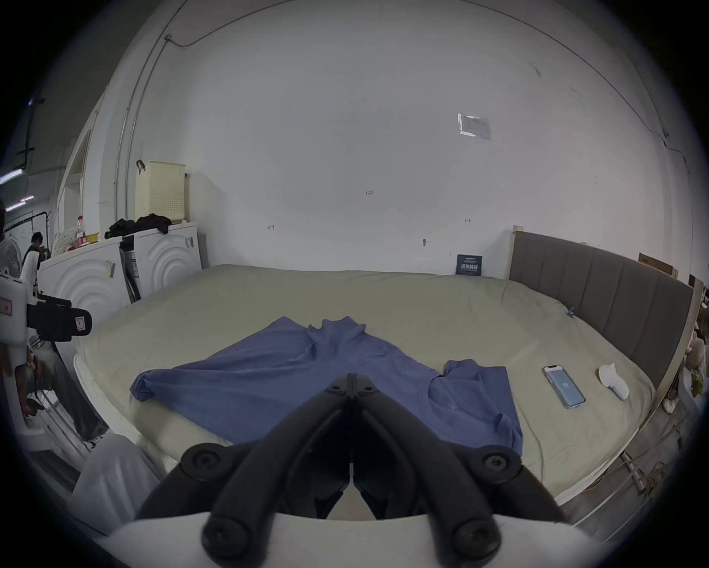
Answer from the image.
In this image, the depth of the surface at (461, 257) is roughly 1203 mm.
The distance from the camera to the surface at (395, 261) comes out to 1261 mm.
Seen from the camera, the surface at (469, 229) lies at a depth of 1143 mm.
